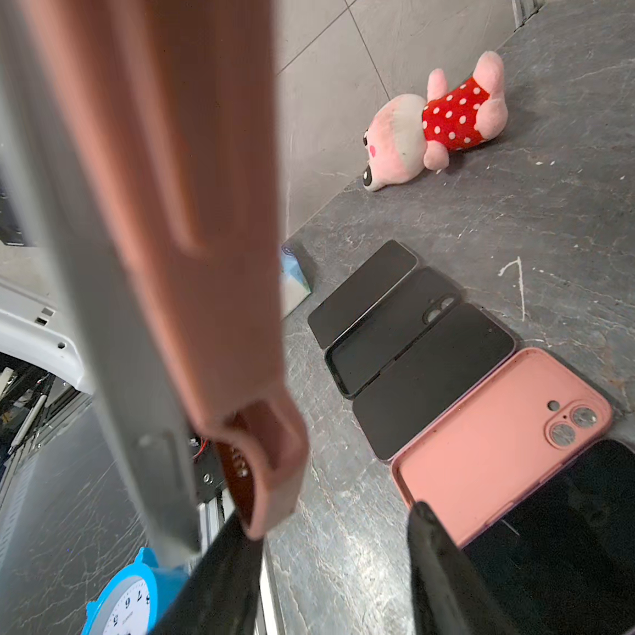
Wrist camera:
If I crop the image to keep only what lies right of the gripper, will the blue alarm clock still be in the crop? -> no
Drag the blue alarm clock horizontally toward the nearest side edge of the frame. Which of its sides is at the back, left or right? -> right
If a hand at the photo's centre retreats from the pink phone case located at <471, 466>, does it go left or right? -> left
Moving the black case located at <423, 297> away from the photo's centre by pushing: which side is the pusher on, left or right? -> left
